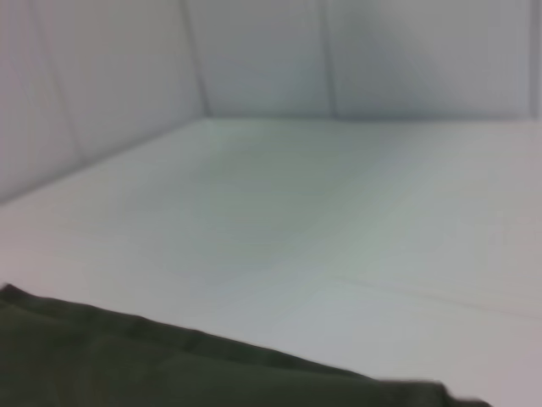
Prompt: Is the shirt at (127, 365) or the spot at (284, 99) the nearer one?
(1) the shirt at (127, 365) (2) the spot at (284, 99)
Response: (1) the shirt at (127, 365)

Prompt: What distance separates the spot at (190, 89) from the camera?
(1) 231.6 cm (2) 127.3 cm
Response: (2) 127.3 cm

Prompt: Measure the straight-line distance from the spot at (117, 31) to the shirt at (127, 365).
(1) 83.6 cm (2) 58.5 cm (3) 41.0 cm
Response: (1) 83.6 cm

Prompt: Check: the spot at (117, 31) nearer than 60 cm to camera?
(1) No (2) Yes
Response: (1) No

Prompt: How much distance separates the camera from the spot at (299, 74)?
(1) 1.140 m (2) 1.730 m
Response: (1) 1.140 m

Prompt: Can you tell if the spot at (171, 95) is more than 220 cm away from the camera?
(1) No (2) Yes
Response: (1) No

